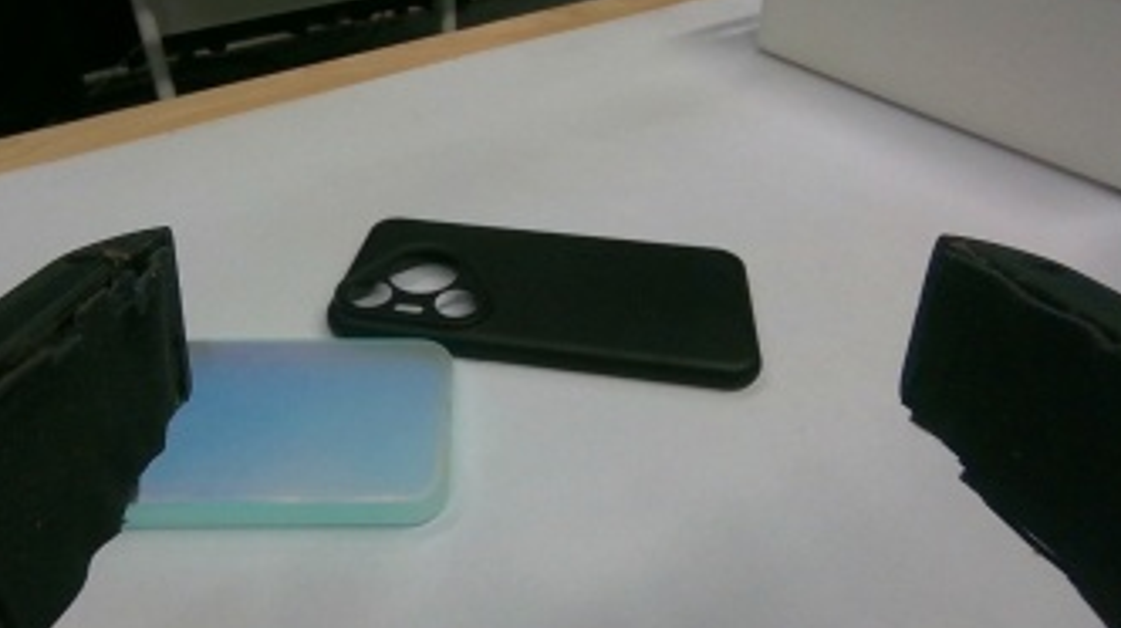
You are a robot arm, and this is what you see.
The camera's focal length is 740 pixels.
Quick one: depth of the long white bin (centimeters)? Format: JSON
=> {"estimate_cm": 38.0}
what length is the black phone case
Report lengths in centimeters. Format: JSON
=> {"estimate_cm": 15.9}
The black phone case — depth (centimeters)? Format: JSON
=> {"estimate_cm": 28.4}
